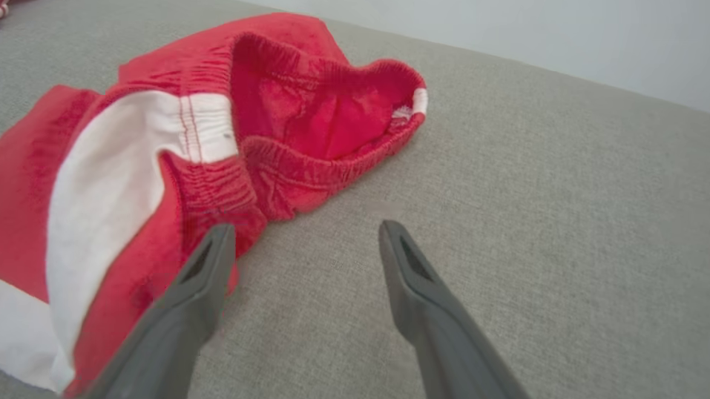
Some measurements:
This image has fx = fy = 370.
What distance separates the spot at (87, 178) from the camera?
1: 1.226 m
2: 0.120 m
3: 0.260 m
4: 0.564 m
2
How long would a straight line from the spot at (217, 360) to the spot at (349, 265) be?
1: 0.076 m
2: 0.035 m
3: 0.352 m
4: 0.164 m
1
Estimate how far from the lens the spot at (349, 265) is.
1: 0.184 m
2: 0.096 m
1
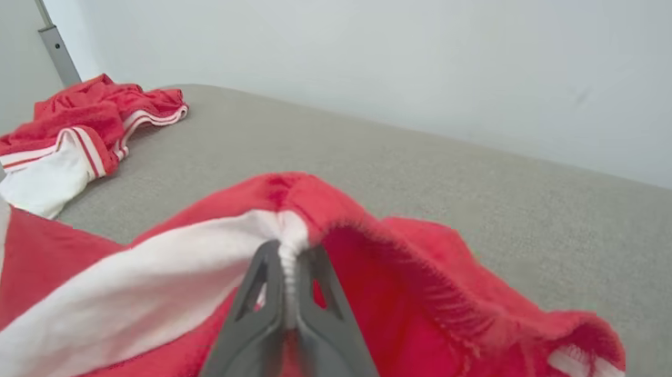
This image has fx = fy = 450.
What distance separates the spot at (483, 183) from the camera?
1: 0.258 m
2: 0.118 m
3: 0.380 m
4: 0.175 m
3
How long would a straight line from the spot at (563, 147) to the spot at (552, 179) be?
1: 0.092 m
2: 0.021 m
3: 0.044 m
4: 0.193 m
4
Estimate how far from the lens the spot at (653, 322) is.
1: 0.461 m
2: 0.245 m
2
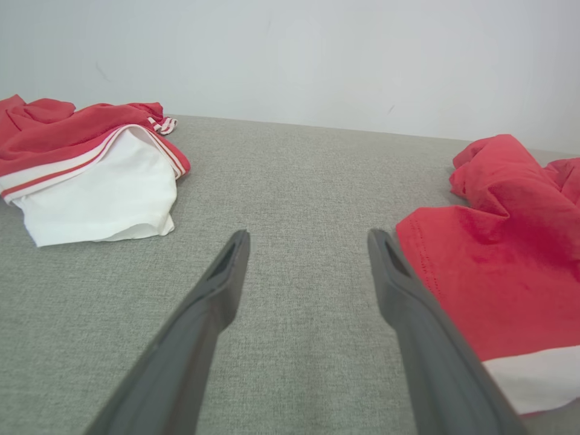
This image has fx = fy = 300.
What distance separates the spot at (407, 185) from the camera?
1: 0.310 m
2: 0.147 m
1
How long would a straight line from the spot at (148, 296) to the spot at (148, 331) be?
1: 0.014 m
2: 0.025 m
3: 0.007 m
2
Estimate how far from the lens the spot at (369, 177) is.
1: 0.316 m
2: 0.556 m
1
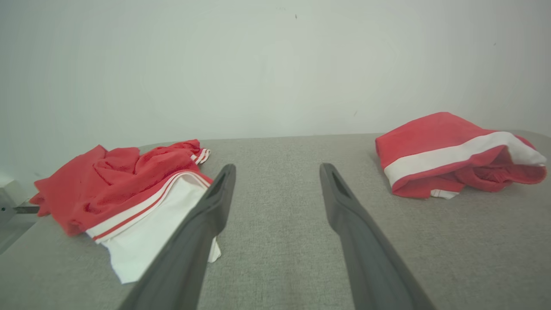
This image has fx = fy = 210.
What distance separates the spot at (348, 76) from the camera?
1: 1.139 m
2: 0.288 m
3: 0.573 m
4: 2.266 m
3
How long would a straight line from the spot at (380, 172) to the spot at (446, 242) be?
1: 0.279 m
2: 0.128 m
2
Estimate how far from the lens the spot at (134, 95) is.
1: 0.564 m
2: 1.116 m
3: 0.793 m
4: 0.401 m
1
